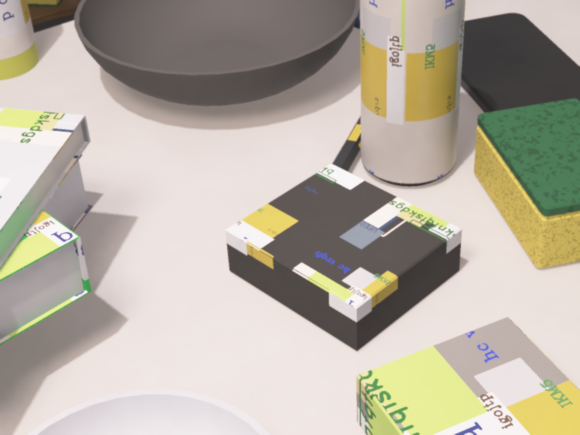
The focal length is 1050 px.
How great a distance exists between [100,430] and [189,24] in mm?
373

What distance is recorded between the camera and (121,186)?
586 mm

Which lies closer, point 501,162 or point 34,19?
point 501,162

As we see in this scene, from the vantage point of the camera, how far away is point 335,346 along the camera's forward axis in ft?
1.562

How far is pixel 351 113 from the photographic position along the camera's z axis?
63.7 centimetres

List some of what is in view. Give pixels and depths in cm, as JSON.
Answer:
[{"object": "sponge", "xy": [534, 176], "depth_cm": 50.8}]

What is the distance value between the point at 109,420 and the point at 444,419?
13.3 cm

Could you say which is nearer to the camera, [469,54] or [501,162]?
[501,162]

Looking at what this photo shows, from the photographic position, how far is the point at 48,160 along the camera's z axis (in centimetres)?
46.2

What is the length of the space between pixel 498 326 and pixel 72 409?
0.586 feet

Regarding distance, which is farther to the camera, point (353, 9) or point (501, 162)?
point (353, 9)

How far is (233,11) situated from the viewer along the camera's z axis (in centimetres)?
72.8

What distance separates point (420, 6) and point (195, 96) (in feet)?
0.519

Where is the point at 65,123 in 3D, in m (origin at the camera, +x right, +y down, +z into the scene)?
(-0.104, -0.044, 0.486)

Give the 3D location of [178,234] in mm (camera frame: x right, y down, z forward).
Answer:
(-58, 9, 548)

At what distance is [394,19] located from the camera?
0.510 m

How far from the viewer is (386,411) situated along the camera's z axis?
40.5 centimetres

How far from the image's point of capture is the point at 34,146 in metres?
0.471
